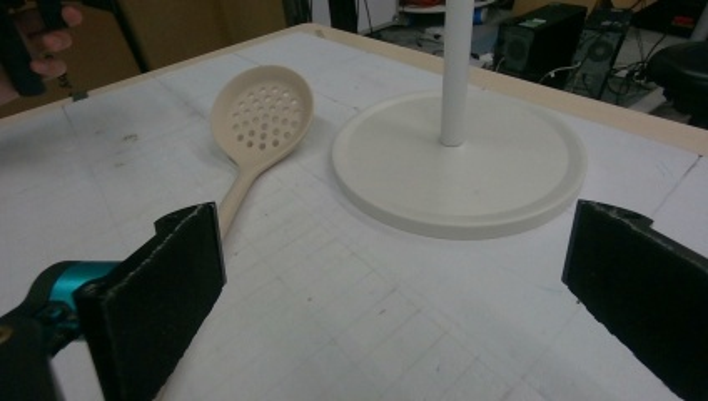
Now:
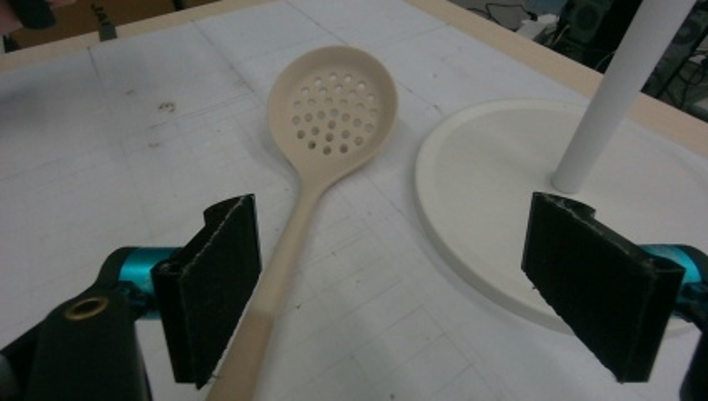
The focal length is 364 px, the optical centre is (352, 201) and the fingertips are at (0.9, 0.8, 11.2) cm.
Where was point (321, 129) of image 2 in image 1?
[256, 131]
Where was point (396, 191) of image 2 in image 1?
[319, 167]
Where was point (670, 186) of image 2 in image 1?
[530, 130]
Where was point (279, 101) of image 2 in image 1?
[221, 115]
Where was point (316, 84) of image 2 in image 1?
[250, 98]
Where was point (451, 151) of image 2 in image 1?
[362, 132]
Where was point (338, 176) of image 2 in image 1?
[270, 161]
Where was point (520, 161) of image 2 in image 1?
[417, 132]
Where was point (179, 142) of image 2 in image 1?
[140, 160]
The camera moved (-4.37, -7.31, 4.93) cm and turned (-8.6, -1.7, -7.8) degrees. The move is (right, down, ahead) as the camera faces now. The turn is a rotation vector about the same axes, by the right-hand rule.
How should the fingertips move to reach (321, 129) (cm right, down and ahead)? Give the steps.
Match in image 1: (256, 131)
Lens distortion: small
Without the rotation = (256, 131) rotated by (8.6, 1.7, 7.8) degrees = (278, 61)
Disparity in y = 61 − 129 = -68 px
Pixels from centre = 61 − 201 = -140 px
Depth = (focal length × move down − pixels from centre × move ahead) / disparity = (364 × (-7.31) − (-140) × 4.93) / (-68) = (-2660.84 − (-690.2)) / (-68) = -1970.64 / (-68) = 29.0 cm
Right of the camera = (x − centre x) × depth / focal length = (321 − 352) × 29.0 / 364 = -2.5 cm
Down from the camera = (y − centre y) × depth / focal length = (129 − 201) × 29.0 / 364 = -5.7 cm
Offset = (right, down, depth) − fingertips = (-2.5, -5.7, 29.0) − (0.9, 0.8, 11.2) = (-3.4, -6.5, 17.8) cm
Between the fingers? no
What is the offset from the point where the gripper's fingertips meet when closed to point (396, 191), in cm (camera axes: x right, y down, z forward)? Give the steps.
Match in image 1: (319, 167)
Lens distortion: small
Without the rotation = (319, 167) rotated by (8.6, 1.7, 7.8) degrees = (338, 107)
Disparity in y = 107 − 191 = -84 px
Pixels from centre = 107 − 201 = -94 px
Depth = (focal length × move down − pixels from centre × move ahead) / disparity = (364 × (-7.31) − (-94) × 4.93) / (-84) = (-2660.84 − (-463.42)) / (-84) = -2197.42 / (-84) = 26.2 cm
Right of the camera = (x − centre x) × depth / focal length = (396 − 352) × 26.2 / 364 = 3.2 cm
Down from the camera = (y − centre y) × depth / focal length = (191 − 201) × 26.2 / 364 = -0.7 cm
Offset = (right, down, depth) − fingertips = (3.2, -0.7, 26.2) − (0.9, 0.8, 11.2) = (2.3, -1.5, 15.0) cm
Between the fingers? no
